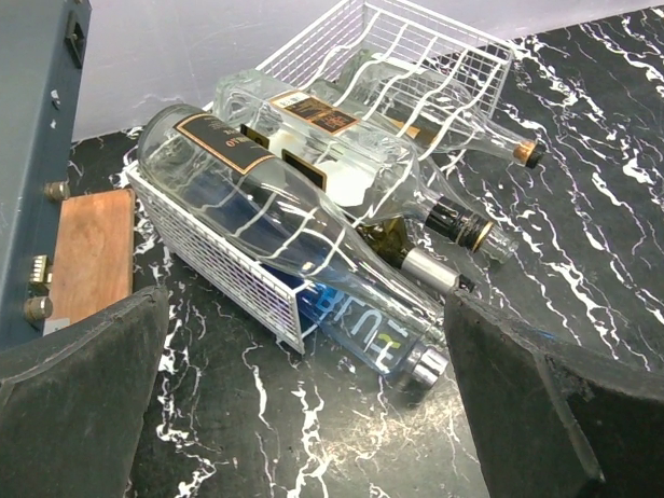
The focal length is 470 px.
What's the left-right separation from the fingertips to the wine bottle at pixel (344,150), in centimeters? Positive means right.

3.0

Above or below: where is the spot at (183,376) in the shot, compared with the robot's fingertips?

below

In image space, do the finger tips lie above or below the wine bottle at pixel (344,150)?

below

